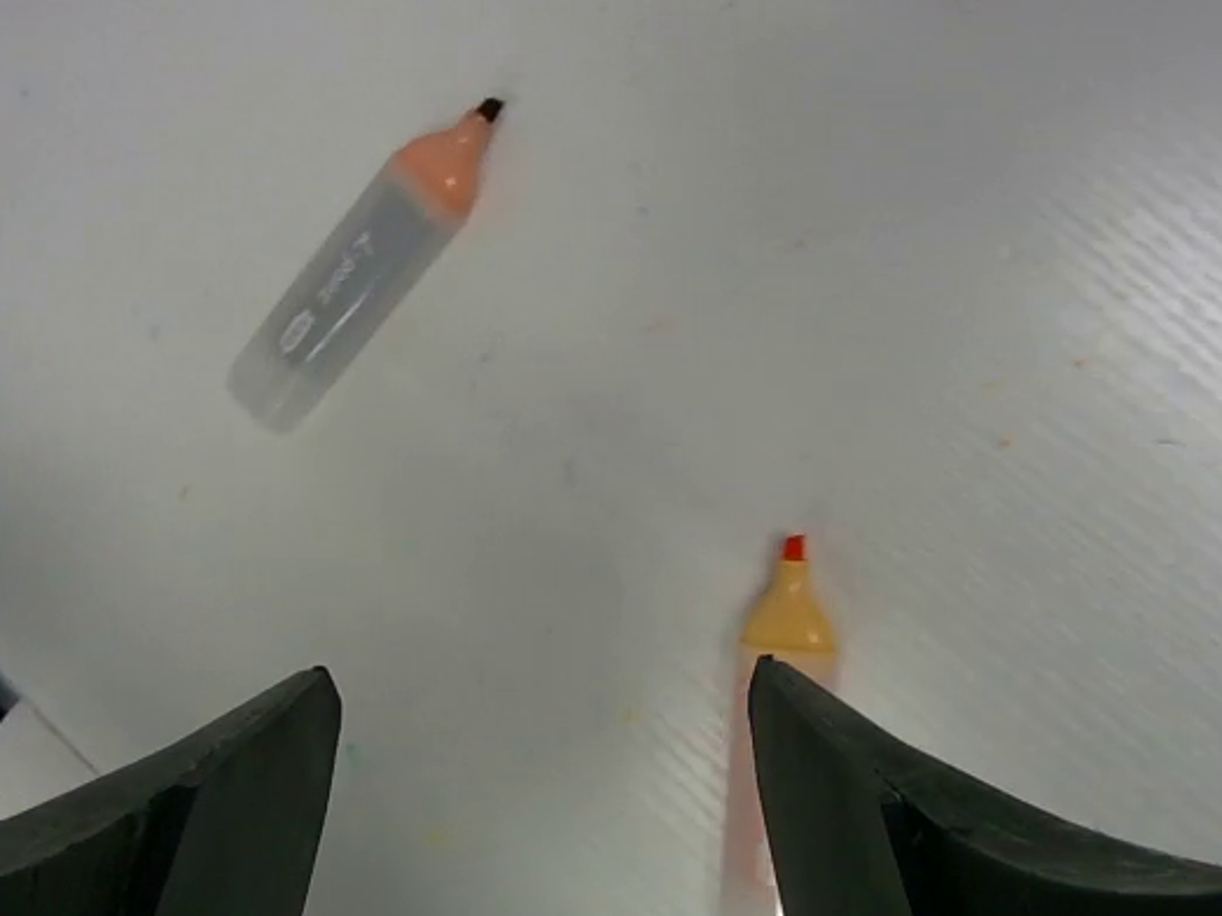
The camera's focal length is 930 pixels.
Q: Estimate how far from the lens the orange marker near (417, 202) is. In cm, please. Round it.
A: About 23 cm
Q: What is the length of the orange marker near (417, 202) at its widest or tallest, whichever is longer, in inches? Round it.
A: About 4 in
